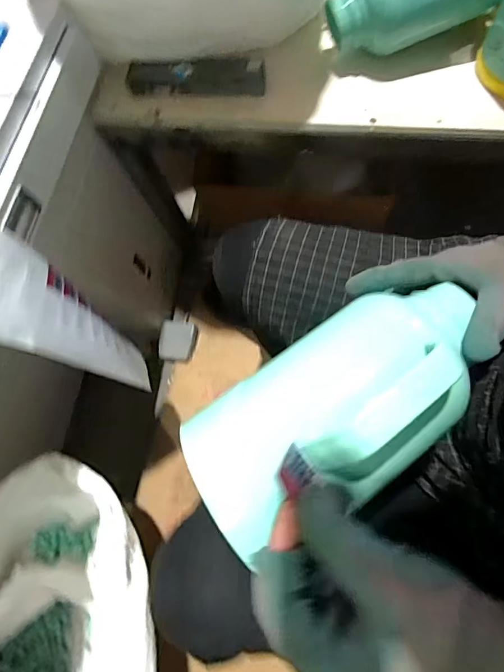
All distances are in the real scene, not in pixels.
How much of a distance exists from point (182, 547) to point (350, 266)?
30.8cm

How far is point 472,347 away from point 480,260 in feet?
0.255

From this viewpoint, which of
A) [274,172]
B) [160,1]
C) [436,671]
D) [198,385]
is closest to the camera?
[436,671]

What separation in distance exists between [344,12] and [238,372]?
26.94 inches

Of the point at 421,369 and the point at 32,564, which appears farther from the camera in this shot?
the point at 32,564

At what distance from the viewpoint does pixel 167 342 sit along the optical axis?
910 millimetres

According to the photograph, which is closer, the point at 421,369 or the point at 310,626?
the point at 310,626

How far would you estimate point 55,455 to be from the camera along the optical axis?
0.667 m

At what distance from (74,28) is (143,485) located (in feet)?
2.457

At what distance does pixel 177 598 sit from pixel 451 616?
0.249 metres

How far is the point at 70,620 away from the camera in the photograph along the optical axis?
87.6 cm

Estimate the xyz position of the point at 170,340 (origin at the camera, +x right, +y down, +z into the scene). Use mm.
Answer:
(-166, -2, 910)

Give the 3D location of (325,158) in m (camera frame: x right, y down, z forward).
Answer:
(0.121, -0.292, 0.609)

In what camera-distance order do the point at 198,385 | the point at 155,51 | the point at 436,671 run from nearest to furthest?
the point at 436,671, the point at 155,51, the point at 198,385

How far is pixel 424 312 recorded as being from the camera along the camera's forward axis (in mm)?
316

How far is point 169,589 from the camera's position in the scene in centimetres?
39.2

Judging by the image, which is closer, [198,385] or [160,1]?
[160,1]

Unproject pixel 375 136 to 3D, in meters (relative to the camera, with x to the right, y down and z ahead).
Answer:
(0.181, -0.291, 0.528)

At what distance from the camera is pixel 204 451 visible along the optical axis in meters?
0.295

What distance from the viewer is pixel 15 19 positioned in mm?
490

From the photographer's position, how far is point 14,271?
455 mm

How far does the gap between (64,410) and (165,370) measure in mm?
220

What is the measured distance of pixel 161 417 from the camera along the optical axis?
0.897 metres
